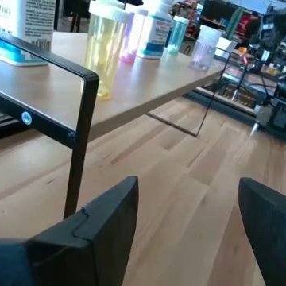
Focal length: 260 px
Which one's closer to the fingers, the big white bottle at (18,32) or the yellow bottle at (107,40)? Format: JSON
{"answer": "yellow bottle"}
